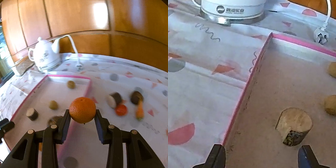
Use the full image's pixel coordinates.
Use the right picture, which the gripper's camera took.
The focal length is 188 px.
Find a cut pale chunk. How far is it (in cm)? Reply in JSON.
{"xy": [294, 126], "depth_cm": 17.3}
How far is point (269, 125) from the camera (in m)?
0.20
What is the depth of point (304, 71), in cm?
28.4
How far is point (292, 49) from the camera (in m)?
0.30
